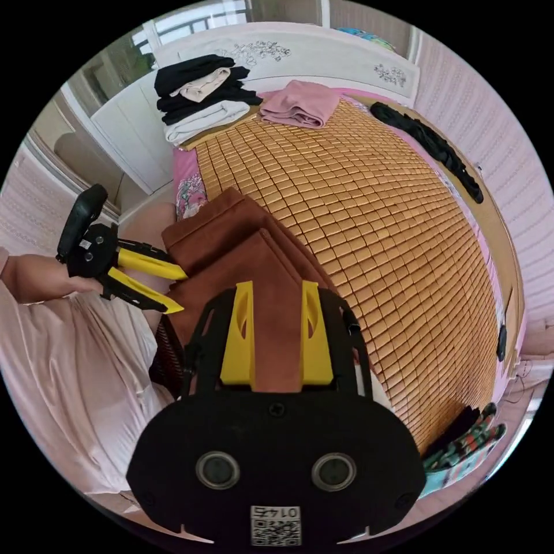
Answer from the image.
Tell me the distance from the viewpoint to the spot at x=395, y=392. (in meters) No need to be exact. 0.21 metres
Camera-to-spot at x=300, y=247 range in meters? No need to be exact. 0.25 metres
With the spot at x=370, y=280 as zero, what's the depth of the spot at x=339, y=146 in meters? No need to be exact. 0.07 metres
